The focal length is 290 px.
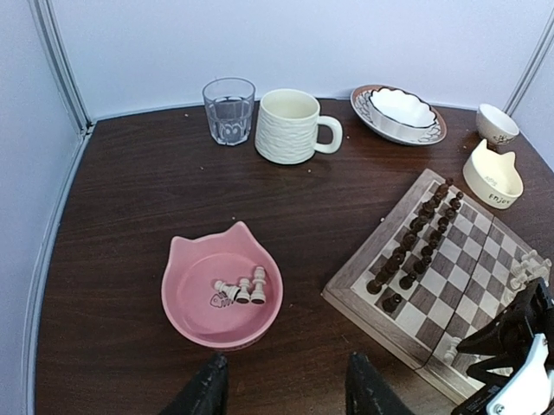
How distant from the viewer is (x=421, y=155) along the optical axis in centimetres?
50.7

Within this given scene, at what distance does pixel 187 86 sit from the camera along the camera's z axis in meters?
0.531

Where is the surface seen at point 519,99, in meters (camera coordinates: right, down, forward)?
(0.747, -0.370, 0.670)

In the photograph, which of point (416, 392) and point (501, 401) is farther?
point (416, 392)

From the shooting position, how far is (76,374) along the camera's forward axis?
0.785ft

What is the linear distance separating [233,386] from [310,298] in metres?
0.133

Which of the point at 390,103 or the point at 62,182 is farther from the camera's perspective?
the point at 390,103

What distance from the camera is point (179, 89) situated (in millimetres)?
531

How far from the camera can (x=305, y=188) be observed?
43.0 centimetres

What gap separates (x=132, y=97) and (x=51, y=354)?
495 millimetres

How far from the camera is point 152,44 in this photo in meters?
0.442

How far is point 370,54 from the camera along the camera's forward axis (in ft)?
1.783

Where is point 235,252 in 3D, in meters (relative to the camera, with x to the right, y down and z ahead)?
(-0.059, 0.043, 0.339)

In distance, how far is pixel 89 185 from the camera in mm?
403

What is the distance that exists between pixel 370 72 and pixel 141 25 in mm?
482

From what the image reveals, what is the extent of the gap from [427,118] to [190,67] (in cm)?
47.8

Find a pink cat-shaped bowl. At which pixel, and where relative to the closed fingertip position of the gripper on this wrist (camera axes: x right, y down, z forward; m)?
(186, 303), offset (-0.110, 0.044, 0.209)

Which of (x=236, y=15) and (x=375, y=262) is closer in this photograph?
(x=375, y=262)
